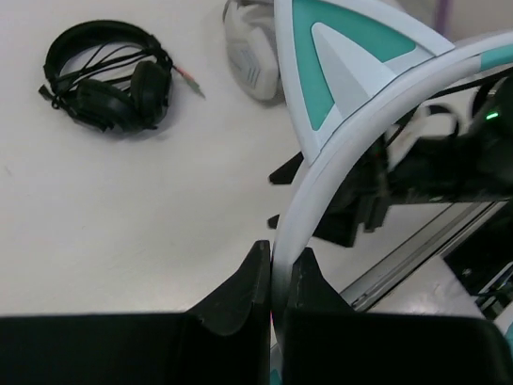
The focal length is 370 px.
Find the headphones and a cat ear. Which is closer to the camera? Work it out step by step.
Headphones: at (94, 103), depth ≈ 46.0 cm
Cat ear: at (344, 42), depth ≈ 10.4 cm
Compare the depths: 10.4 < 46.0
Closer to the camera: cat ear
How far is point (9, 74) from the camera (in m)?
0.514
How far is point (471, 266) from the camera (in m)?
0.565
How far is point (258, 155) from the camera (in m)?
0.559
